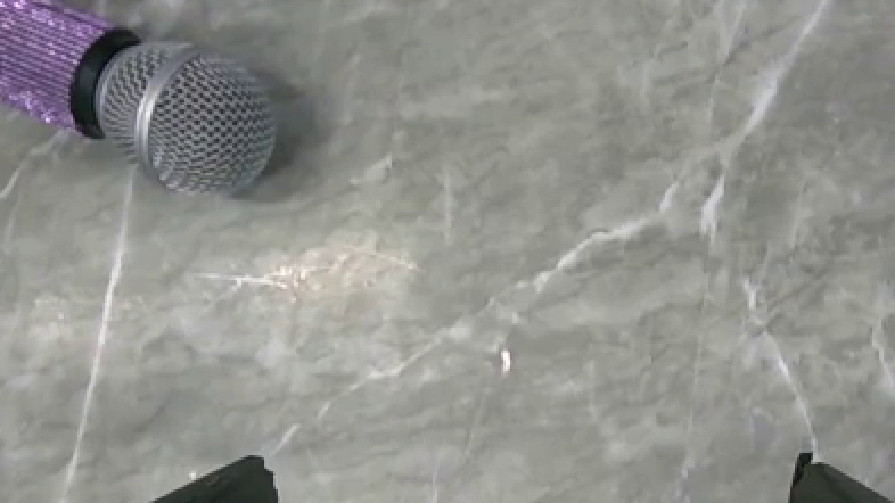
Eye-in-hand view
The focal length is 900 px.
Between the purple microphone and the image centre, which has the larger pixel x-coordinate, the centre or the object? -> The centre.
When laying out callouts, which side of the purple microphone, left or right, is farther from the gripper? -> Left.
